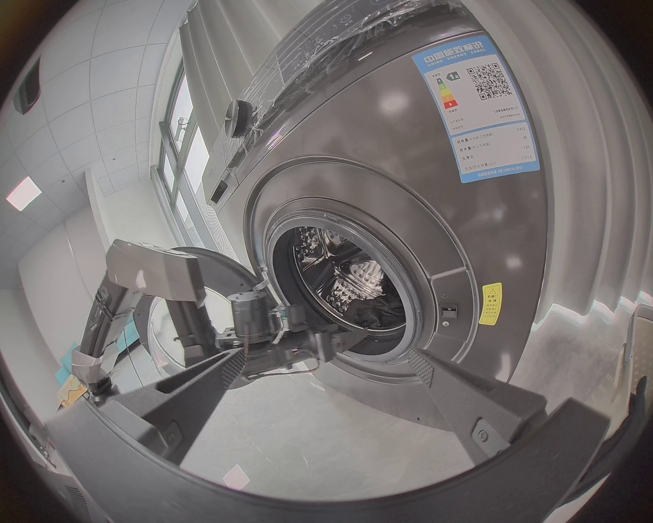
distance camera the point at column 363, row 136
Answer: It's 13.7 cm away.
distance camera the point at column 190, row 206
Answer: It's 204.7 cm away.
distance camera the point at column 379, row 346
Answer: It's 33.2 cm away.
